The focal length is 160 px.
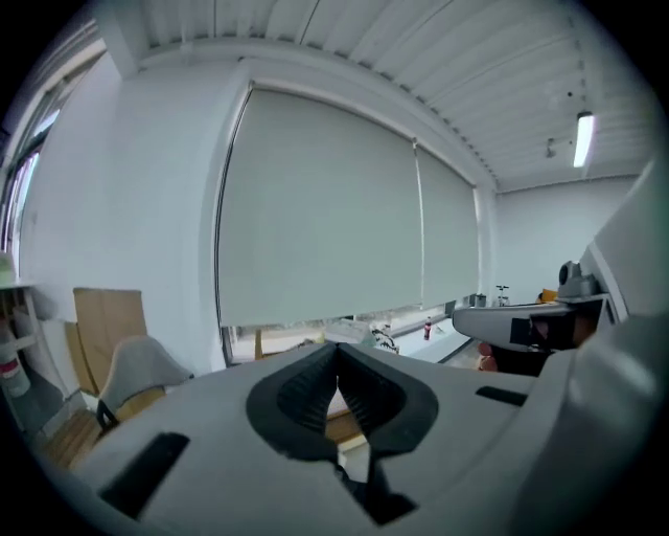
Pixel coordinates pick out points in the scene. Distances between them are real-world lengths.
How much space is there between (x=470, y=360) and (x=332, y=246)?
5.890 ft

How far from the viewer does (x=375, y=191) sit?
119.7 centimetres

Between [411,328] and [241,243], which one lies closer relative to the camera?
[241,243]

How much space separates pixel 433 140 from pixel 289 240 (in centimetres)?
198.3

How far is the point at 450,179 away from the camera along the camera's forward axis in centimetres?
159.1

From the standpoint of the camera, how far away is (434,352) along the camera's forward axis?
1.171 m

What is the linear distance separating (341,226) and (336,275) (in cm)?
35.3

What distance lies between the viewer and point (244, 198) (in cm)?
85.7

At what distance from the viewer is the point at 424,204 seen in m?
1.410

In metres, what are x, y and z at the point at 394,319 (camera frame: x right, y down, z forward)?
(0.572, 0.493, 1.423)

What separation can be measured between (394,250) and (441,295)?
0.836 metres

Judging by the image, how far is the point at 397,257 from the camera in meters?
1.292

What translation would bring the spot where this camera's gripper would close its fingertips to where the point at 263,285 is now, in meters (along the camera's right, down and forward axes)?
(-0.452, 0.051, 0.824)

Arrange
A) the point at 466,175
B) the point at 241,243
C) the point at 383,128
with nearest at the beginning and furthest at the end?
the point at 241,243
the point at 383,128
the point at 466,175

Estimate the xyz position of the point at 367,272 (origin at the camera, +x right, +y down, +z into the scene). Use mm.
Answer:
(249, 32, 1193)

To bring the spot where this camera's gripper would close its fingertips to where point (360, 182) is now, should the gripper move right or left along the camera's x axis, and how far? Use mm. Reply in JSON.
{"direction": "right", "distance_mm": 190}

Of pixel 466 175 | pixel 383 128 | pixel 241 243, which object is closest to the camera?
pixel 241 243

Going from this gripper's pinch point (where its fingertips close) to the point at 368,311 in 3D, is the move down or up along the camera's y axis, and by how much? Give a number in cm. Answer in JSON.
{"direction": "down", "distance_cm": 28.7}

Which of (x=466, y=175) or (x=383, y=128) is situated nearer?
(x=383, y=128)

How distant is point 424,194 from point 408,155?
0.436m

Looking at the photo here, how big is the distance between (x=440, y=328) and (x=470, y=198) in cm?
193.9

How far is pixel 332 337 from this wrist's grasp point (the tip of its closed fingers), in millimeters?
576

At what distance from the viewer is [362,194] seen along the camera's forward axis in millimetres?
1155

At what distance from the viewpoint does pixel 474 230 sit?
5.921 feet

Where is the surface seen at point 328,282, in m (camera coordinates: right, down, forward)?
(-0.043, 0.095, 1.087)

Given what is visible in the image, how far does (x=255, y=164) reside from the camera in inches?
33.90

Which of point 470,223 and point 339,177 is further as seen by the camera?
point 470,223
